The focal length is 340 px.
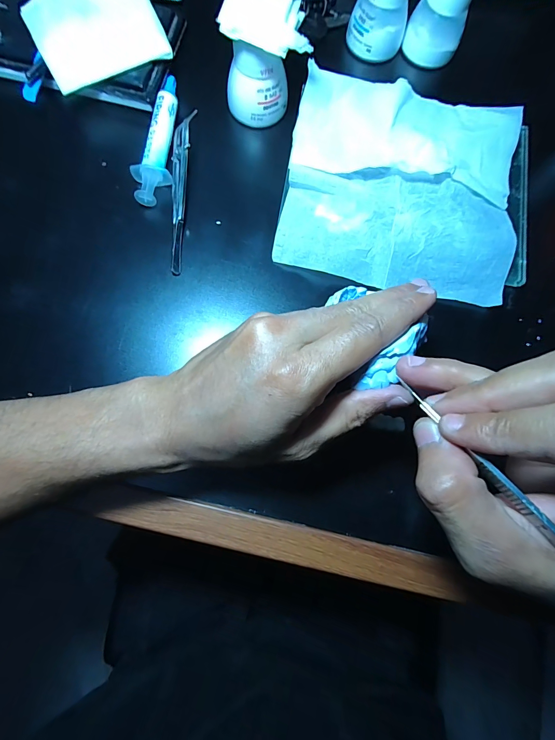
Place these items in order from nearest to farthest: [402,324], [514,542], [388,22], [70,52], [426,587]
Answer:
[514,542] < [402,324] < [426,587] < [70,52] < [388,22]

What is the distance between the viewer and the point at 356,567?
22.2 centimetres

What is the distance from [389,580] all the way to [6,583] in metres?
1.00

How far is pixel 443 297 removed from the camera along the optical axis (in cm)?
26.6

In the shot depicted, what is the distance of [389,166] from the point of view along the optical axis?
0.839 feet

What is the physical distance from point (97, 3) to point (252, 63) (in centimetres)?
13.6

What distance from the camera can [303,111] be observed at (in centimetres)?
26.5

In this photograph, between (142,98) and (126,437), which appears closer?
(126,437)

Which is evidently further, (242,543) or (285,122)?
(285,122)

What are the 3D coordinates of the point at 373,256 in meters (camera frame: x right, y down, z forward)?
(0.075, -0.088, 0.260)

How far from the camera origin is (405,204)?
25.8 cm

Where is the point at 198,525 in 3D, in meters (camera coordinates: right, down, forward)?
(-0.052, 0.103, 0.223)

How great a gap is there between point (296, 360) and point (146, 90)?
0.28m

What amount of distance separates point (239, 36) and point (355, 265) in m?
0.17

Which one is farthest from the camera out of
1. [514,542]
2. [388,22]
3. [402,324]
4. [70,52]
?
[388,22]

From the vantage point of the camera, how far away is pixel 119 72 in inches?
10.34

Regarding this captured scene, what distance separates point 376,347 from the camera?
152 millimetres

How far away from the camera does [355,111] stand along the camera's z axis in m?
0.27

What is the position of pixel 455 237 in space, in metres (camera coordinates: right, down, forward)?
(0.136, -0.101, 0.257)

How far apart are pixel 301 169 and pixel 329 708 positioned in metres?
0.45

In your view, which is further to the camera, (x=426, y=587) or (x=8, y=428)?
(x=426, y=587)

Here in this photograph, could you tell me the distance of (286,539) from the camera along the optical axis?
22.2 centimetres

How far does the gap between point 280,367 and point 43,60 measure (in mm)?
313
